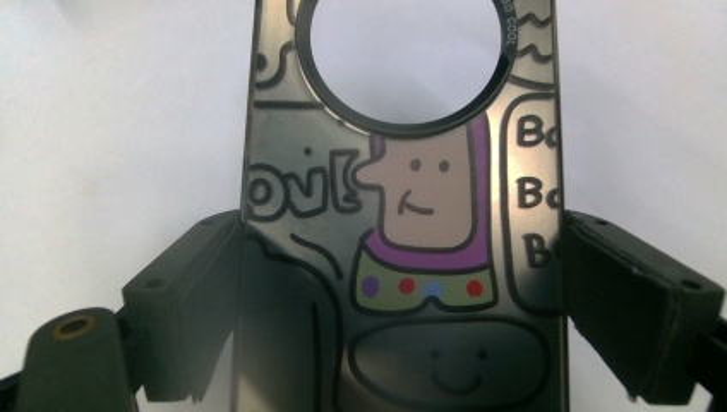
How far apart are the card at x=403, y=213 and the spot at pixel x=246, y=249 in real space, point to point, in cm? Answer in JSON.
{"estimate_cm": 3.6}
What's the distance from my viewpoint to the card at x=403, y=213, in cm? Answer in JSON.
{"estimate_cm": 8.1}
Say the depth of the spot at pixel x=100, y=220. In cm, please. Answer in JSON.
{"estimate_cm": 15.3}
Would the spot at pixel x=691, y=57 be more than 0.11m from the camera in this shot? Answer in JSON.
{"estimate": true}
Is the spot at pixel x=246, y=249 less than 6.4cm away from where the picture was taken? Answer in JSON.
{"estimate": false}
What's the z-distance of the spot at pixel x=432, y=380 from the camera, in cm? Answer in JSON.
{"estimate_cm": 7.8}
